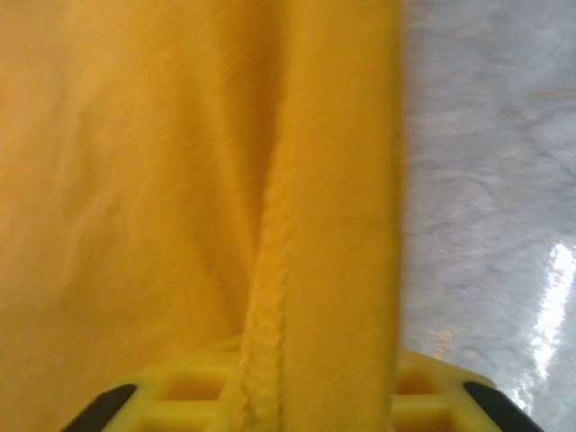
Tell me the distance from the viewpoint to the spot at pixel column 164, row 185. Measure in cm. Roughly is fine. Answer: 11 centimetres
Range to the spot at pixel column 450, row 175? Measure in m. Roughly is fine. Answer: 0.10 metres
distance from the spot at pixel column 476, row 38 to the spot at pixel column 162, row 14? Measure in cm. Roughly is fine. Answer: 11 centimetres
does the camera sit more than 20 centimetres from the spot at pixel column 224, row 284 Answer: no
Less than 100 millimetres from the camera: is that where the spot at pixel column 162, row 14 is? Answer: no
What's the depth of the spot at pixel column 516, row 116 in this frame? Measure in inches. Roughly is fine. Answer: 4 inches
